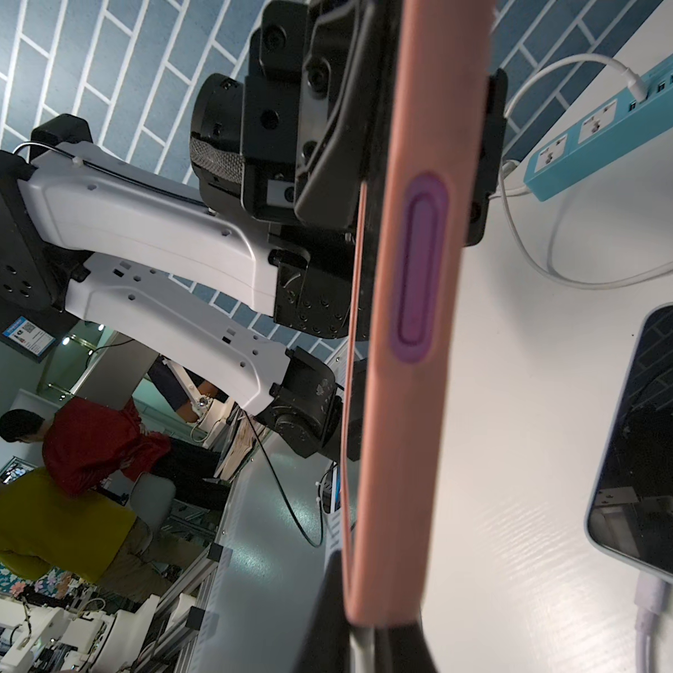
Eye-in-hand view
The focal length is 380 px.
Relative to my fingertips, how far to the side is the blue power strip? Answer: 9.4 inches to the right
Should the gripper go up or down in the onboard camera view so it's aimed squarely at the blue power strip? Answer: up
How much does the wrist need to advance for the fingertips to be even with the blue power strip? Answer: about 12.5 inches
